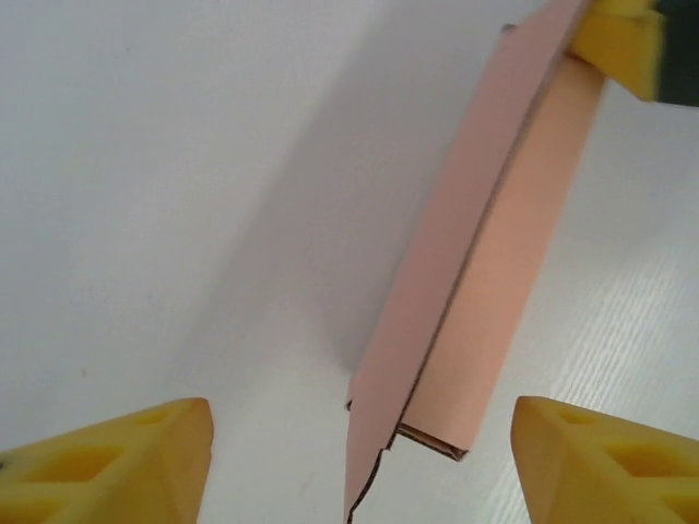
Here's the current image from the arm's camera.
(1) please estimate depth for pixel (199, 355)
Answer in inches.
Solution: approximately 9.8 in
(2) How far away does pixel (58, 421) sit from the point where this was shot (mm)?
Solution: approximately 249 mm
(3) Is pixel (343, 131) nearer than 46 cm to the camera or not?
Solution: yep
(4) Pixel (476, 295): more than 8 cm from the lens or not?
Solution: yep
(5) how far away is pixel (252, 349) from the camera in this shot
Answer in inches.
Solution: approximately 9.8 in
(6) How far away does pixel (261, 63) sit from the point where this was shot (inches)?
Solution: approximately 10.6 in
